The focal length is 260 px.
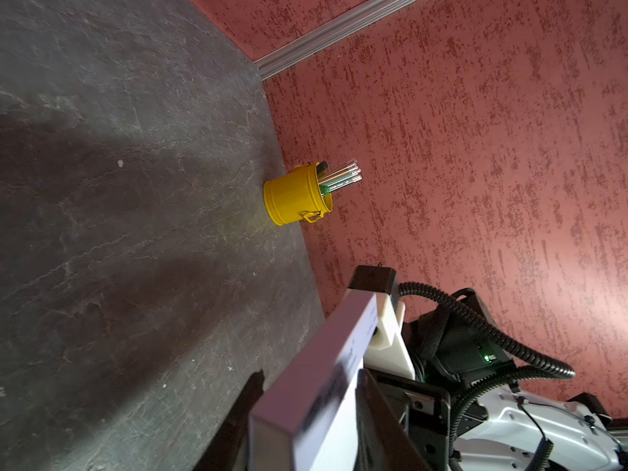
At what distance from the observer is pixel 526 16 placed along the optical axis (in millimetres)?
565

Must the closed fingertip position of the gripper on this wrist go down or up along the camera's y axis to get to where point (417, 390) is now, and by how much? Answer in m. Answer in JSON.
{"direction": "down", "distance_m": 0.057}

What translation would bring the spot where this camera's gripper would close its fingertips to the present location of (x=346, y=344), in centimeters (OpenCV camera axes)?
(1.3, -1.2, 0.4)

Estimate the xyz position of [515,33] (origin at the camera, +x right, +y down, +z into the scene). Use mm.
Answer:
(433, -408, 573)

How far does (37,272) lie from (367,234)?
2.060ft

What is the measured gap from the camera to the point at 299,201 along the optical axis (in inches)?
19.91

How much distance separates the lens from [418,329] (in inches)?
10.23

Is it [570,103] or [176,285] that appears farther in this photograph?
[570,103]

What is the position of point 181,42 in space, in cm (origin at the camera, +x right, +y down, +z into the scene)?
(-19.8, -27.0, 39.0)

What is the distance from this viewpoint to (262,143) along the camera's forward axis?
58.2 cm

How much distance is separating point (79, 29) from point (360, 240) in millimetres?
617

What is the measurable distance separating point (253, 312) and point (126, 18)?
0.38 m

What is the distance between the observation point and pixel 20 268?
0.557 feet

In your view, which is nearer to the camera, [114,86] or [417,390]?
[417,390]

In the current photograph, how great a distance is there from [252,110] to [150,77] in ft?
0.91

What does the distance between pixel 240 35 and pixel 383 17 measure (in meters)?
0.34

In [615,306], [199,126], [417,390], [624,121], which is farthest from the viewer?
[615,306]

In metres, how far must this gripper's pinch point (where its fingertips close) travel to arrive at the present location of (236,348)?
0.29

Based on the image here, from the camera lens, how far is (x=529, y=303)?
62.7 centimetres

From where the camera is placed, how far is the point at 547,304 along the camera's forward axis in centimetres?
61.7

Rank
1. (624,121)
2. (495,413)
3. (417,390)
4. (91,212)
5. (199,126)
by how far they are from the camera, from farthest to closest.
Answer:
1. (624,121)
2. (199,126)
3. (495,413)
4. (91,212)
5. (417,390)

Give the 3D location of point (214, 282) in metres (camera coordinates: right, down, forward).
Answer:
(-0.127, 0.055, 0.337)

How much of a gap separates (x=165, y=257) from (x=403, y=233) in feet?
1.85

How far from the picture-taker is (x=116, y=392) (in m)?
0.20

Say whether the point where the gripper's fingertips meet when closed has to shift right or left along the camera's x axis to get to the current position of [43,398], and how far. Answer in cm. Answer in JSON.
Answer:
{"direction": "left", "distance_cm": 17.1}

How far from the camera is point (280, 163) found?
2.161ft
